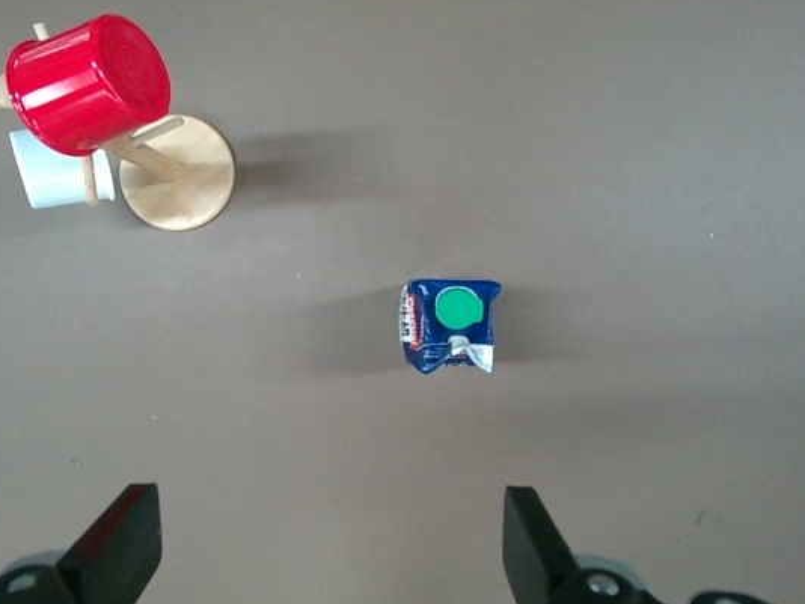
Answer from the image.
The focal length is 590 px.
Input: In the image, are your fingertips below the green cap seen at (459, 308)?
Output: Yes.
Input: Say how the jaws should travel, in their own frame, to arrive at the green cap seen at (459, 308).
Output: Go 7.8 cm to the right, 3.2 cm up and 27.9 cm forward.
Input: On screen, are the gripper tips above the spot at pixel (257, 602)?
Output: Yes.
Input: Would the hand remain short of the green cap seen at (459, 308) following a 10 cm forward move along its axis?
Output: Yes.
